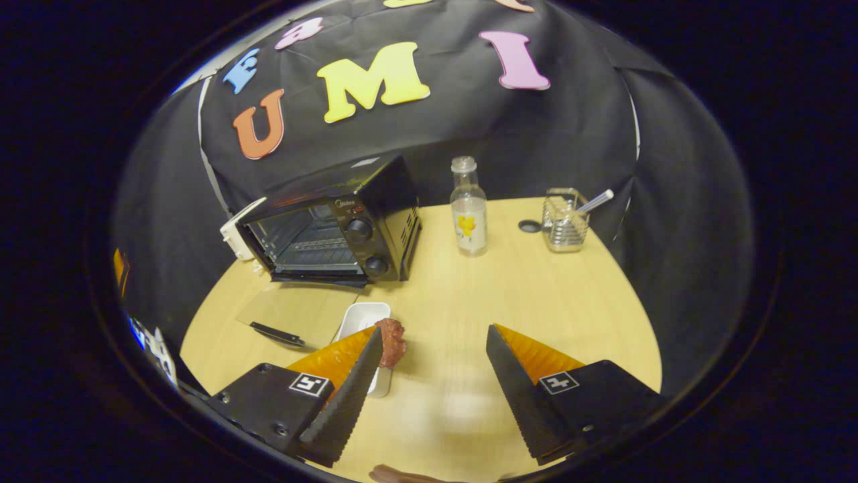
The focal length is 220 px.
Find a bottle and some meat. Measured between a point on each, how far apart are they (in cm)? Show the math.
Bottle: at (469, 195), depth ≈ 33.3 cm
Meat: at (391, 327), depth ≈ 19.4 cm
Difference in the image plane ≈ 20.7 cm
Depth difference = 33.3 - 19.4 = 13.9 cm
Distance = sqrt(difference in the image plane^2 + depth difference^2) = sqrt(20.7^2 + 13.9^2) = 24.9 cm
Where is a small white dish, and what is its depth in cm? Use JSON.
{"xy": [364, 312], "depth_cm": 28.5}
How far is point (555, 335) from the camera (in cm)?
22.7
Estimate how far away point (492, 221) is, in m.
0.496
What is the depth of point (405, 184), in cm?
43.4
